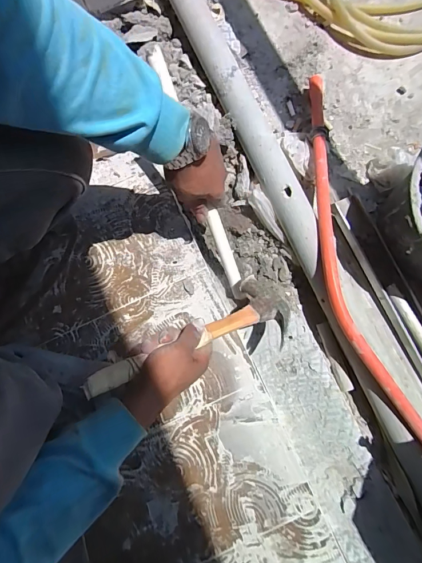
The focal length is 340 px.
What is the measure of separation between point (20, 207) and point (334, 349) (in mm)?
508

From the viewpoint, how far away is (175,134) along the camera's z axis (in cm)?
36.5

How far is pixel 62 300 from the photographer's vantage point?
22.65 inches

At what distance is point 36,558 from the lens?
0.314 meters

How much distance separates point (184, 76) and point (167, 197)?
24.7cm

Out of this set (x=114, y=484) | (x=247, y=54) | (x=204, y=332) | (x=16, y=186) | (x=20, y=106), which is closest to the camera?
(x=20, y=106)

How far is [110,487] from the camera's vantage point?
364 millimetres

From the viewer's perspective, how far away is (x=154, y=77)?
0.318m

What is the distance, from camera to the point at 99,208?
58.5 cm

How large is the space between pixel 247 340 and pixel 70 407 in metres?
0.282

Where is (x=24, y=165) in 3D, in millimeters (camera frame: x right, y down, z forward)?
(-189, -119, 331)

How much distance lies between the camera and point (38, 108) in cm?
27.8

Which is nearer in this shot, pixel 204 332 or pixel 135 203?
pixel 204 332

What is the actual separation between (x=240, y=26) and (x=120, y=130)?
530mm

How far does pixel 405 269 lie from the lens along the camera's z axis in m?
0.561

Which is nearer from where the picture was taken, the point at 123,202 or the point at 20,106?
the point at 20,106

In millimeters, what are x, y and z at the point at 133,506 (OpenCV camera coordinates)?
(-120, 342, 550)

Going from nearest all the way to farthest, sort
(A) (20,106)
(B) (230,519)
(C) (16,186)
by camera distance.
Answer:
1. (A) (20,106)
2. (C) (16,186)
3. (B) (230,519)

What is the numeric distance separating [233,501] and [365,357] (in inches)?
11.62

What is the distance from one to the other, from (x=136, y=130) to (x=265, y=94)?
432 millimetres

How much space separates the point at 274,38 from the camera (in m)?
0.661

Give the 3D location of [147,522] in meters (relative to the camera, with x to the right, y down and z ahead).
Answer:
(-0.098, 0.364, 0.551)
